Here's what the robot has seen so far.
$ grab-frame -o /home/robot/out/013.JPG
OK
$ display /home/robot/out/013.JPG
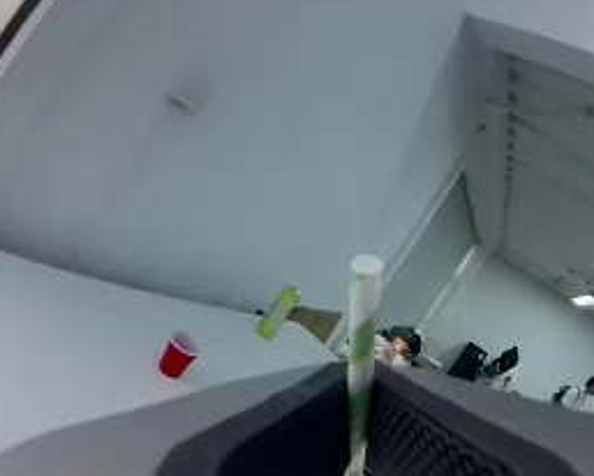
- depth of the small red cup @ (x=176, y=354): 0.67 metres
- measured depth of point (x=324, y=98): 1.10 metres
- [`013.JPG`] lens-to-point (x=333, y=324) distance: 2.20 metres
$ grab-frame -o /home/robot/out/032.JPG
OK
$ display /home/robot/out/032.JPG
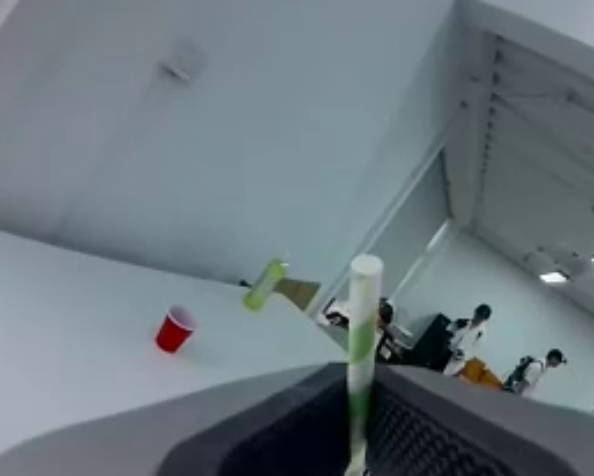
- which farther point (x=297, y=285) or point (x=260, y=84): point (x=297, y=285)
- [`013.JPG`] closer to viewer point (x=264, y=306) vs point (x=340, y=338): point (x=264, y=306)
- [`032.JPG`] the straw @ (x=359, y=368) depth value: 0.10 metres
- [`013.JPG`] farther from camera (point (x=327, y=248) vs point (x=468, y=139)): point (x=468, y=139)
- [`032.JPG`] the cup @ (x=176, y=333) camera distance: 0.67 metres
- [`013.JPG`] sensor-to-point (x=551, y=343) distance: 4.60 metres
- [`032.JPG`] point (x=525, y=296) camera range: 5.00 metres
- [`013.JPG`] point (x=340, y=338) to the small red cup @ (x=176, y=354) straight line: 1.90 metres
